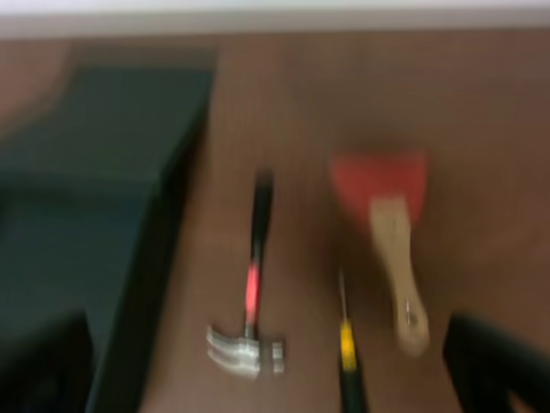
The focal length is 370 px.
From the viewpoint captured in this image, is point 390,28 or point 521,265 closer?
point 521,265

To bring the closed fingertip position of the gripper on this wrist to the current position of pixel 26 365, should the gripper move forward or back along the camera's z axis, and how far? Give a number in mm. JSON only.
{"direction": "back", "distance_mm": 25}

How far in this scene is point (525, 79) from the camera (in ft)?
1.461

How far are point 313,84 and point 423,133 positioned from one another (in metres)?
0.139

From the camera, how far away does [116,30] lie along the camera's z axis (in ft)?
1.628

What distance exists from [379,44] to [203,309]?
0.386 metres

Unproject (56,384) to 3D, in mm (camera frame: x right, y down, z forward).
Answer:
(-49, 40, 82)

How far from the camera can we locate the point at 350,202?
1.194 ft

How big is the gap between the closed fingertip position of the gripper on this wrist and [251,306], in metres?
0.240

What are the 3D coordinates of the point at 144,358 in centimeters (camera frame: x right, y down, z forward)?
(-10.6, 12.4, 29.9)

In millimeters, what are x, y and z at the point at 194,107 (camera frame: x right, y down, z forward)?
(-94, -115, 428)

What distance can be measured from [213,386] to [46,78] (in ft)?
1.381

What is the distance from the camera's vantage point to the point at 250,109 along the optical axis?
1.415 ft

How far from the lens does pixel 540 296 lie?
13.06 inches

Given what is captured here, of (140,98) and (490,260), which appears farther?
(140,98)

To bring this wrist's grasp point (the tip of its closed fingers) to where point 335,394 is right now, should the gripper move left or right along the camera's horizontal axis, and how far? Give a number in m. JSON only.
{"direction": "right", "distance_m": 0.051}

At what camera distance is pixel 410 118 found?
1.383 ft

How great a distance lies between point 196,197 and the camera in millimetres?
381

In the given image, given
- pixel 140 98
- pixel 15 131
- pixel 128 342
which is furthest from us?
pixel 140 98

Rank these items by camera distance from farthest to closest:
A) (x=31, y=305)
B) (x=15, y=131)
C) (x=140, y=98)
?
1. (x=140, y=98)
2. (x=15, y=131)
3. (x=31, y=305)

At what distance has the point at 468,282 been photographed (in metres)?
0.338

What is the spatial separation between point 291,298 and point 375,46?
337mm

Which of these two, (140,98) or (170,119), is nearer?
(170,119)

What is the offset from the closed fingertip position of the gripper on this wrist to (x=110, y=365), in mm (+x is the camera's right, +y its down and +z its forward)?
(-106, 70, 146)

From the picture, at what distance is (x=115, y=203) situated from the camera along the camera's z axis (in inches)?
13.41

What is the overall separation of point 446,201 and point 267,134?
0.198 meters
